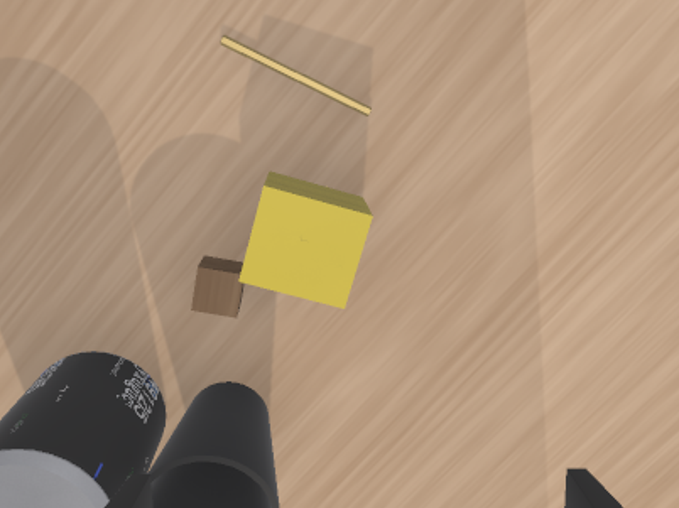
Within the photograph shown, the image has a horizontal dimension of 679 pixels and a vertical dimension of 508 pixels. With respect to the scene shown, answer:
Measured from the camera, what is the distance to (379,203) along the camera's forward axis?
35.3 centimetres

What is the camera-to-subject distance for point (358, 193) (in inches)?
13.81

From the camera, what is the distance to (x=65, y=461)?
263 millimetres

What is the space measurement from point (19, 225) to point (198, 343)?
4.34 inches

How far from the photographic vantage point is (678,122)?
0.35 m

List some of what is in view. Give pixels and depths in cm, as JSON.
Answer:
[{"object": "block", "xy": [306, 240], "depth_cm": 30.2}, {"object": "can", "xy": [48, 470], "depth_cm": 26.0}, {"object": "cup", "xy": [215, 500], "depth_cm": 34.2}]

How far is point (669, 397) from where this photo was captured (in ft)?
1.28

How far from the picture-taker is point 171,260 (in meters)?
0.35

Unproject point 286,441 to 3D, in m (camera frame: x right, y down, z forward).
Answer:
(-0.031, 0.108, 0.384)

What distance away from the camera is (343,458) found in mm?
388

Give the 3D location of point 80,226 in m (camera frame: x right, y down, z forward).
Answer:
(-0.134, -0.014, 0.347)

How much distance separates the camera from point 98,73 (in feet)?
1.08
